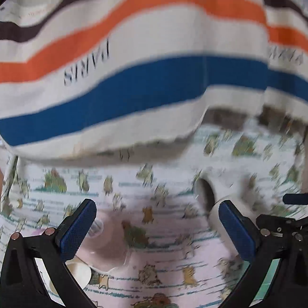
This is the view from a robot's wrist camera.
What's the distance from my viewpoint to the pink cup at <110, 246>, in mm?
147 mm.
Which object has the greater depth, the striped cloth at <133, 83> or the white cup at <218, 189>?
The white cup, it's more distant.
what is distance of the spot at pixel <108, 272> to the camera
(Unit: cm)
Around 16.0 cm.
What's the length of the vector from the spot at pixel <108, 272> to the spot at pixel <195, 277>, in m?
About 0.139 m, straight-line.
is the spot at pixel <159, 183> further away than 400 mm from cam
No
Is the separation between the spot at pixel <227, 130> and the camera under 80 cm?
Yes
